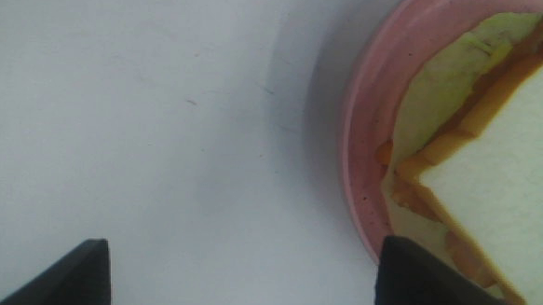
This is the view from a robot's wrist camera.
[request] Hey, is the hand aimed at the sandwich @ (x=496, y=179) to within about 50 mm?
[reply] No.
[request] Lateral offset, tool tip to the round pink plate @ (x=366, y=113)? Roughly is fine.
[reply] Right by 73 mm.
